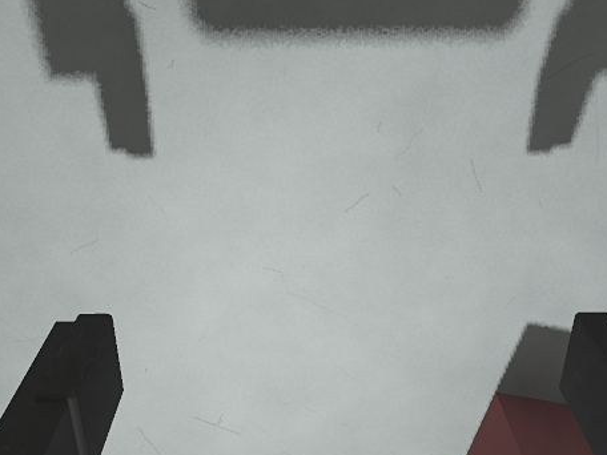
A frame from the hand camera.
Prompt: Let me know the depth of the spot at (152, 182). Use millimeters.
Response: 200

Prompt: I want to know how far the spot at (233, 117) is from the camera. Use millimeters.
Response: 191

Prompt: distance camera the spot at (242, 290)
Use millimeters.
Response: 218

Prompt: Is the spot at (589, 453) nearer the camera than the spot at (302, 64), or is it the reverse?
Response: spot at (302, 64)

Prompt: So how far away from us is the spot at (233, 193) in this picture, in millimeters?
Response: 202

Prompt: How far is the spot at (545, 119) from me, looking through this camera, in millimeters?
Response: 193

